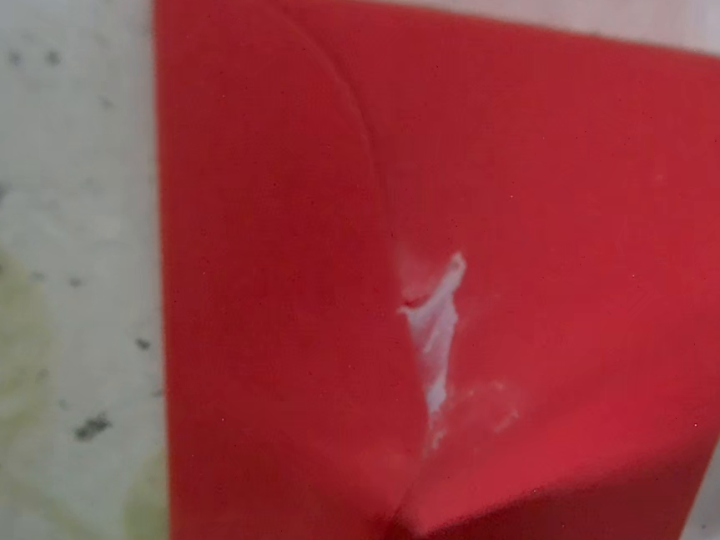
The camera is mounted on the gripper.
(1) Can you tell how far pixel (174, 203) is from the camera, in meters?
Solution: 0.064 m
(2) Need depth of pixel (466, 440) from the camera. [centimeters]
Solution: 9.0 cm
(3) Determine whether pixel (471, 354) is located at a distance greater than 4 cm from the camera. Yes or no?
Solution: yes
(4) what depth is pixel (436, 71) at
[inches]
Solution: 2.6 in
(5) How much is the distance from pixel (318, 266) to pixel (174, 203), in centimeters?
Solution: 1.8 cm
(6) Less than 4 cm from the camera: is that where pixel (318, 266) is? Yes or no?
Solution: no
